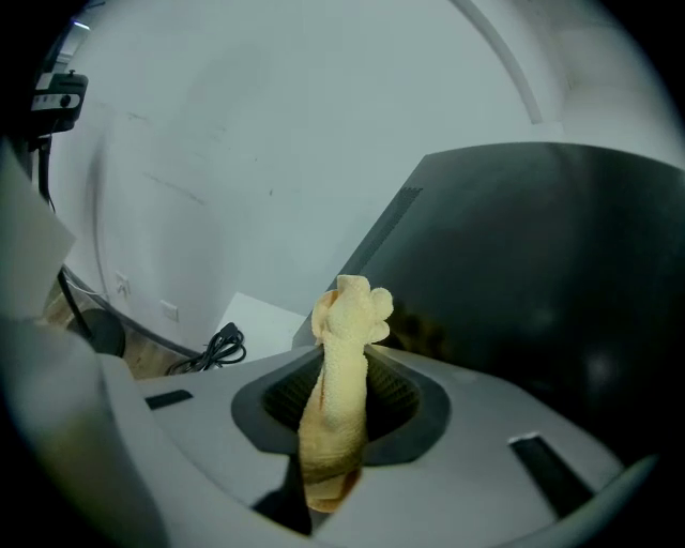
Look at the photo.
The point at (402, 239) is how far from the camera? 0.171 m
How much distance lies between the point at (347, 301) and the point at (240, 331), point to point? 0.325 m
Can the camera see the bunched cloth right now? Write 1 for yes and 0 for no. 1
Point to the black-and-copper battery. I don't see a black-and-copper battery.
